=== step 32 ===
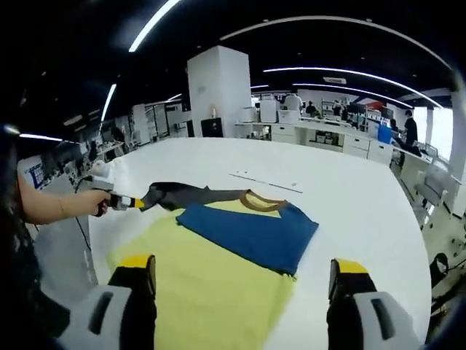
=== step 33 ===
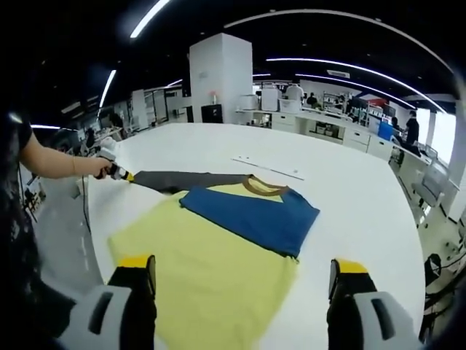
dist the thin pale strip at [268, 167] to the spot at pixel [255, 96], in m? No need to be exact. ~2.4 m
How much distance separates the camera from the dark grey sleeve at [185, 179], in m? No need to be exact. ~0.5 m
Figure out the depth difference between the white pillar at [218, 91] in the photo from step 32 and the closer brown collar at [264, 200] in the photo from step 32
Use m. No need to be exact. ~2.0 m
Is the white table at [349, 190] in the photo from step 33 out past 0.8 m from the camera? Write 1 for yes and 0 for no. 0
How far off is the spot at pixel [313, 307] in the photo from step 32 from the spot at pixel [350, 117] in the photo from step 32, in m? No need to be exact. ~5.9 m
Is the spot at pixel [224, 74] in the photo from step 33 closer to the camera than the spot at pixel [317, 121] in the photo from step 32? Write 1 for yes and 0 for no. 1
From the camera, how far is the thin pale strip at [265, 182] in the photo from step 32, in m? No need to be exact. ~0.5 m
